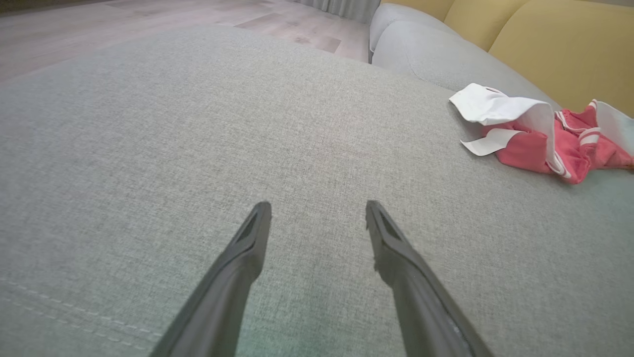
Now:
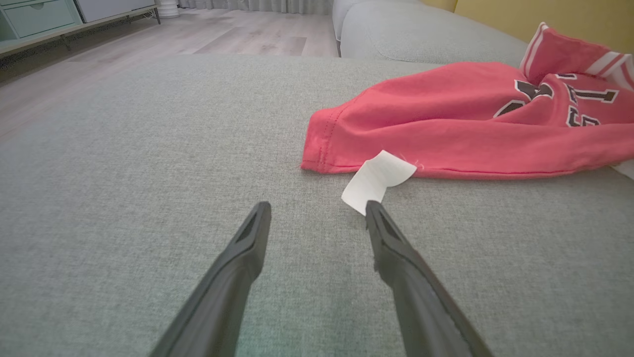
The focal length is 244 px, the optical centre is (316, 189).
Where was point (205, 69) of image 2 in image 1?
[258, 46]
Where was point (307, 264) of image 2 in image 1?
[342, 236]
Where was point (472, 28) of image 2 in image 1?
[503, 71]
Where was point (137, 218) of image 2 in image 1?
[195, 162]
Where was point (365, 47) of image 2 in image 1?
[401, 64]
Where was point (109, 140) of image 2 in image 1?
[169, 87]
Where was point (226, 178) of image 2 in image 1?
[277, 147]
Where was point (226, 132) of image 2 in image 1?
[279, 108]
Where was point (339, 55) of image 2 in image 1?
[368, 65]
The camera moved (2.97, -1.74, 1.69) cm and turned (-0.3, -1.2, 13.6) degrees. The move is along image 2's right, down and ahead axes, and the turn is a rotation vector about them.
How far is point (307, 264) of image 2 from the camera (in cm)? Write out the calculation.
Same point in image 1: (342, 236)
Lens distortion: small
Corrected for the turn = (342, 236) rotated by (0.3, 1.2, -13.6) degrees = (357, 227)
Parallax in x = 357 − 307 = 50 px
Pixels from centre = 357 − 316 = 41 px
Depth = (focal length × move right − pixels from centre × move ahead) / parallax = (244 × 2.97 − 41 × 1.69) / 50 = (724.68 − 69.29) / 50 = 655.39 / 50 = 13.1 cm
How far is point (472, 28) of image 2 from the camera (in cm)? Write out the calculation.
Same point in image 1: (503, 71)
Lens distortion: too large to triangulate
Estimated depth ≈ 77.5 cm
